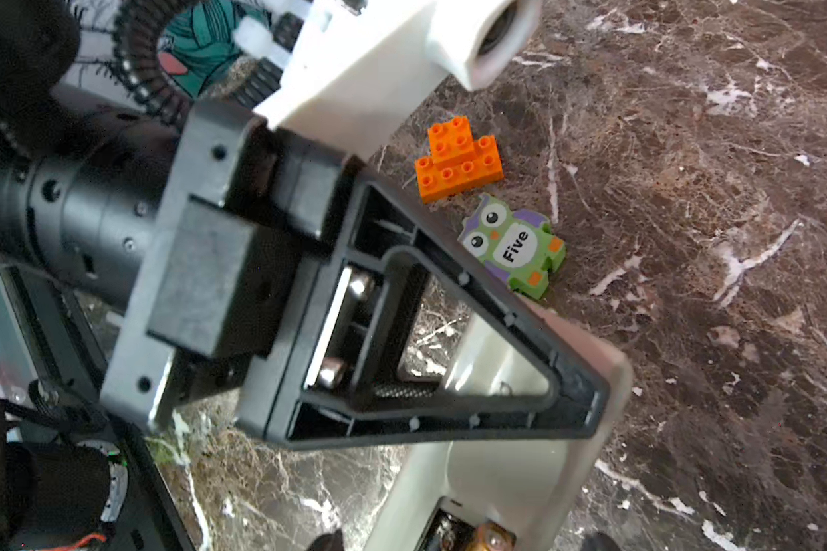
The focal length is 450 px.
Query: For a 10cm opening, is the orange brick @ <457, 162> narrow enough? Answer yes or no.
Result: Yes.
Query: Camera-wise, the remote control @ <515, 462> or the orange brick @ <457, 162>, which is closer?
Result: The remote control.
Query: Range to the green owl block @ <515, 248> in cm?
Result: Around 29.3cm.
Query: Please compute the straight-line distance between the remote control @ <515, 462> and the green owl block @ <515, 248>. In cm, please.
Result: Around 18.7cm.
